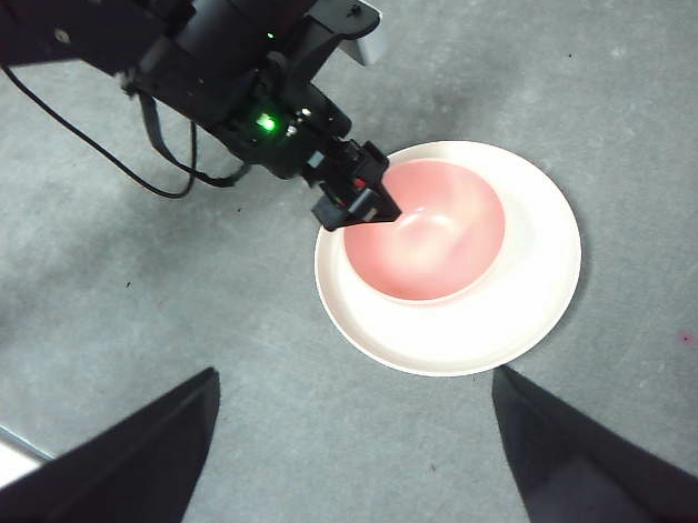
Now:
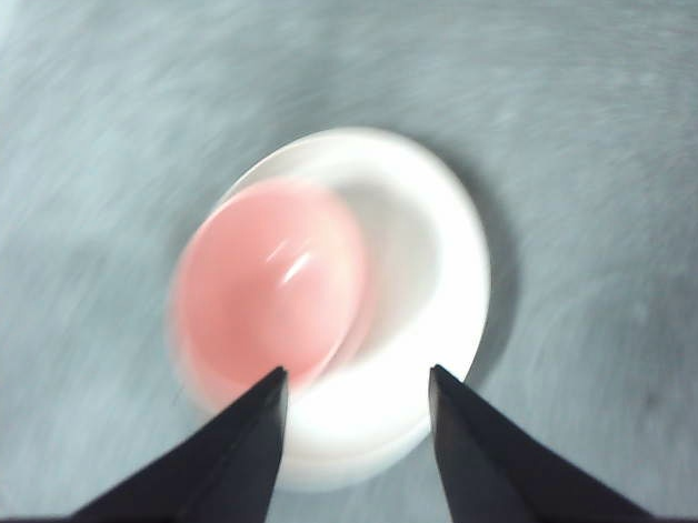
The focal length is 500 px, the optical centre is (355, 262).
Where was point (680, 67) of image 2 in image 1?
[458, 106]
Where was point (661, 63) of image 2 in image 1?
[450, 103]
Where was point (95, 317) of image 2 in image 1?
[57, 233]
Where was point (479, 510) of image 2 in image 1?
on the gripper
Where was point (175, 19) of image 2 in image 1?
hidden
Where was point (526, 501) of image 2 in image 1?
on the gripper
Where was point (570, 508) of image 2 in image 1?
on the gripper
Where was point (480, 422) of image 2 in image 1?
on the gripper
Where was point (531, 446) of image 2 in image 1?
on the gripper
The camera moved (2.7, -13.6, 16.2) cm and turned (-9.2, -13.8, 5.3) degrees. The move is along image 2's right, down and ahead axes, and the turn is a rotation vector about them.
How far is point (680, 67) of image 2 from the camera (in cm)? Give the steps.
Same point in image 1: (458, 106)
Lens distortion: small
Without the rotation = (458, 106) rotated by (9.2, 13.8, -5.3) degrees = (584, -23)
Shift in x = 584 - 680 = -96 px
Pixels from centre = 584 - 355 = 229 px
Depth = (focal length * move right - pixels from centre * move ahead) / shift = (500 * 2.7 - 229 * 16.2) / (-96) = (1350 - 3709.8) / (-96) = -2359.8 / (-96) = 24.6 cm
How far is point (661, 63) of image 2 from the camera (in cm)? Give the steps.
Same point in image 1: (450, 103)
Lens distortion: small
Without the rotation = (450, 103) rotated by (9.2, 13.8, -5.3) degrees = (574, -24)
Shift in x = 574 - 661 = -87 px
Pixels from centre = 574 - 355 = 219 px
Depth = (focal length * move right - pixels from centre * move ahead) / shift = (500 * 2.7 - 219 * 16.2) / (-87) = (1350 - 3547.8) / (-87) = -2197.8 / (-87) = 25.3 cm
